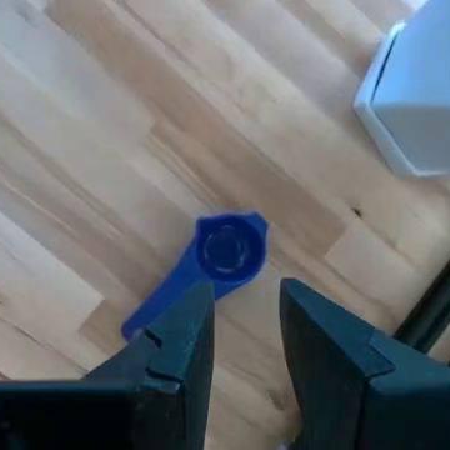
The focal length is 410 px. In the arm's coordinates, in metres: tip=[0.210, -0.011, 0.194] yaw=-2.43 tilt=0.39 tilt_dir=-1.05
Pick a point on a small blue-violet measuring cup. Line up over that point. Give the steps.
Small blue-violet measuring cup: pixel (224, 250)
Going straight down, the gripper lands at: (206, 257)
Offset right in the image: about 0.014 m
Offset up in the image: about 0.005 m
Image right, in the arm's axes = (cos(yaw), sin(yaw)) = (cos(-2.43), sin(-2.43)) = (-0.757, -0.653)
Image up, in the arm's axes = (-sin(yaw), cos(yaw)) = (0.653, -0.757)
Move = offset right * image right + offset up * image up = 0.014 * (-0.757, -0.653) + 0.005 * (0.653, -0.757) = (-0.007, -0.013) m
New position = tip + move = (0.210, -0.011) + (-0.007, -0.013) = (0.203, -0.024) m
Distance to move = sqrt((-0.007)^2 + (-0.013)^2) = 0.015 m
Lined up already (within 0.02 m)? 0.015 < 0.02, so yes
